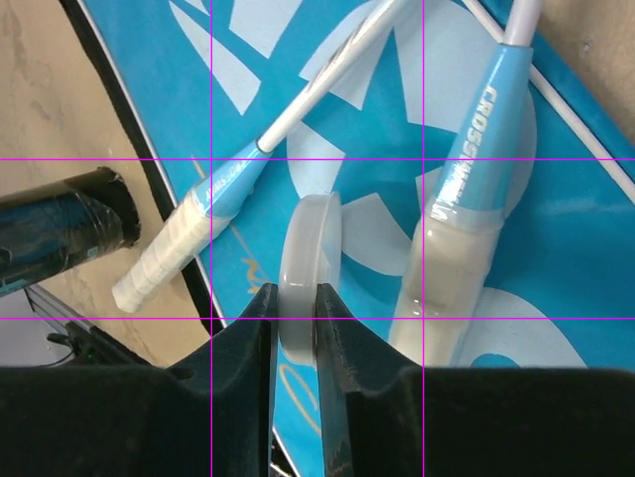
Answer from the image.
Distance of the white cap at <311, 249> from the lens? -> 0.141 m.
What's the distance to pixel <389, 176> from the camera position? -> 0.161 m.
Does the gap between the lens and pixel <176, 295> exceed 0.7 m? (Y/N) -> N.
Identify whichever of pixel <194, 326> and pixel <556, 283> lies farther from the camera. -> Pixel <194, 326>.
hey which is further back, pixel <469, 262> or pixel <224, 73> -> Pixel <224, 73>.
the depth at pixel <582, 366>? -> 0.145 m.
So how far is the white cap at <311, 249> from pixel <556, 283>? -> 0.078 m.
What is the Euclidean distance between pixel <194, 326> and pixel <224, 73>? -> 0.211 m.
